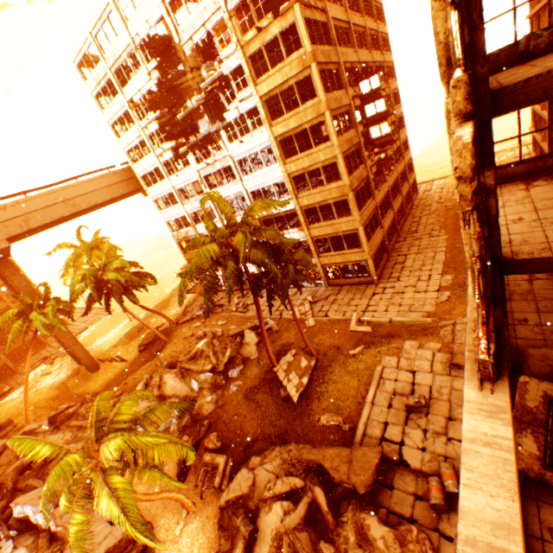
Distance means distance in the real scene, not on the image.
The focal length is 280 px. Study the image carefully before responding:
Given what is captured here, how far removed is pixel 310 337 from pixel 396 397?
891 cm

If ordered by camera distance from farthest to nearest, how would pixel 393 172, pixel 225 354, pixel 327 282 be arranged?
pixel 393 172, pixel 327 282, pixel 225 354

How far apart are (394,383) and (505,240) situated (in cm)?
1106

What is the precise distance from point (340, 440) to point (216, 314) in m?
21.7

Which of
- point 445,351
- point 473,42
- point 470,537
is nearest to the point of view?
point 470,537

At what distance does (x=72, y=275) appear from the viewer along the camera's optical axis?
5788 centimetres

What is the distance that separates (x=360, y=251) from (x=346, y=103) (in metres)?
12.0

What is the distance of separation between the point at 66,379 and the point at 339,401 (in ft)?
114

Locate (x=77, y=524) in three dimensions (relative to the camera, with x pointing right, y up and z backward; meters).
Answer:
(-5.91, -7.37, -8.20)

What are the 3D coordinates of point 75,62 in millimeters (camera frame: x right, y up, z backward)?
(-21241, 22611, -29234)

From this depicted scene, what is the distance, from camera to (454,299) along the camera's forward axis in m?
19.5

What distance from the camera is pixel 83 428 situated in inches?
809

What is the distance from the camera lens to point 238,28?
19.7 metres

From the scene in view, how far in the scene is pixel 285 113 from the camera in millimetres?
21188

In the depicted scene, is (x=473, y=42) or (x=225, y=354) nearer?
(x=473, y=42)

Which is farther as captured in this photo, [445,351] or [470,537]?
[445,351]

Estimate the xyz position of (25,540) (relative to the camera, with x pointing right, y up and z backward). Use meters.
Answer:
(-13.22, -13.90, -14.56)

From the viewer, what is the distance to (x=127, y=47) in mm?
25000

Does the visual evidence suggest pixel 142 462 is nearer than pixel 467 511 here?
No

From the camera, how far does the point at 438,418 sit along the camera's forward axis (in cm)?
1231

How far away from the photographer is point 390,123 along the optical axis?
1283 inches

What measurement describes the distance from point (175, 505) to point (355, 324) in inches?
607

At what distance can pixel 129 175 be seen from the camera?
3581 cm
